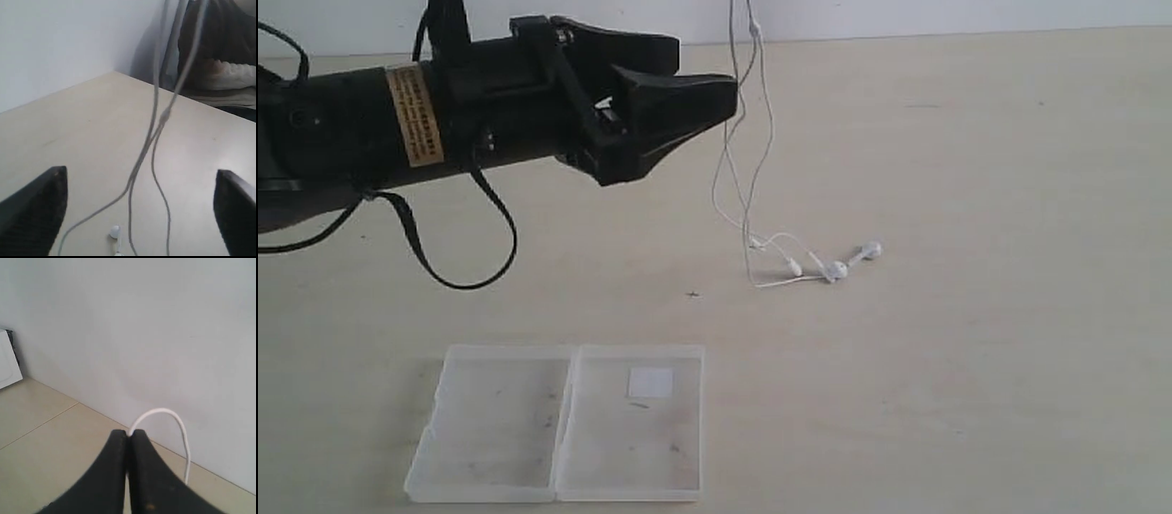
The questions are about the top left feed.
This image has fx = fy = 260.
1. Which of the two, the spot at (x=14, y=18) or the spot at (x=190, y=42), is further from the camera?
the spot at (x=190, y=42)
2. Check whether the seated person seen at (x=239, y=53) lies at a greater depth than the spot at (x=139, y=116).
yes
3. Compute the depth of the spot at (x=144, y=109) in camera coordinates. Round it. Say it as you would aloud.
twenty-eight inches
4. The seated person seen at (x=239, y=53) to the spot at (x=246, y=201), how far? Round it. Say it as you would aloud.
forty inches
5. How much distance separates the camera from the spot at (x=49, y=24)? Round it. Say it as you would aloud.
twenty-three inches
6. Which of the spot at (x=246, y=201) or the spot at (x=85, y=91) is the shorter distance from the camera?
the spot at (x=246, y=201)
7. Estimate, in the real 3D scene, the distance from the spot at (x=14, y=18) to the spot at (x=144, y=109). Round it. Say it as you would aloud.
fourteen inches
